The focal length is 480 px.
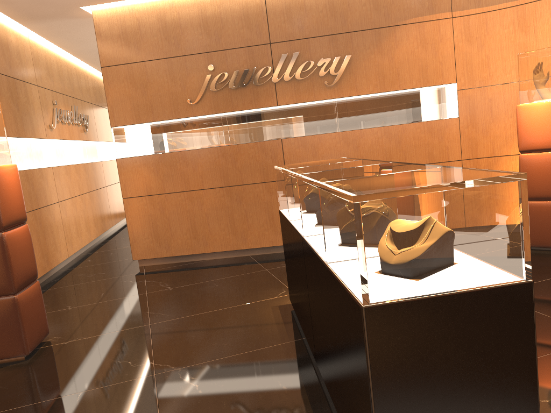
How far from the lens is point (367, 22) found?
564 cm

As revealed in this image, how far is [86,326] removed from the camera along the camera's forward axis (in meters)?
4.26

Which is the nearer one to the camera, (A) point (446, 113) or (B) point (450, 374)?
(B) point (450, 374)

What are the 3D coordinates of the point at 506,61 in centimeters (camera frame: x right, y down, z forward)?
(265, -167, 548)

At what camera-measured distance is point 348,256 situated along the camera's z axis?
5.61 ft

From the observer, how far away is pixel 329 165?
3.18 meters

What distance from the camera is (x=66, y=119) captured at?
7.65 meters

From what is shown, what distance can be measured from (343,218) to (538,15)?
16.0 ft

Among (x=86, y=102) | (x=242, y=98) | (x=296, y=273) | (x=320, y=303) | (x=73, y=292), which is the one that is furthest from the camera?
(x=86, y=102)

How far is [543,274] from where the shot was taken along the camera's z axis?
13.7ft

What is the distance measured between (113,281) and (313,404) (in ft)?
12.6

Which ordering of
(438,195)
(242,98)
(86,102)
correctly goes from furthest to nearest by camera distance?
(86,102), (242,98), (438,195)

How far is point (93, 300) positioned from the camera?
5054mm

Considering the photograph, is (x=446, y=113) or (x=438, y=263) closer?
(x=438, y=263)

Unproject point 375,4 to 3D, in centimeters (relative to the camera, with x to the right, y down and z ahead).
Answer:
(118, -238, 560)

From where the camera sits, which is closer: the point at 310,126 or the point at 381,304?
the point at 381,304

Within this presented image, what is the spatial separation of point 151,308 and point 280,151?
2494 mm

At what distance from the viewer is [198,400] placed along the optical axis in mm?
2764

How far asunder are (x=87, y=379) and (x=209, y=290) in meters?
1.81

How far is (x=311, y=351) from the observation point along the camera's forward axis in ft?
10.6

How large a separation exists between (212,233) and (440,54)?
11.6ft

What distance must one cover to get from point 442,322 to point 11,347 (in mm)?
3332

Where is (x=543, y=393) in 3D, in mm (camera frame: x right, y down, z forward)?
(1367, 953, 2431)
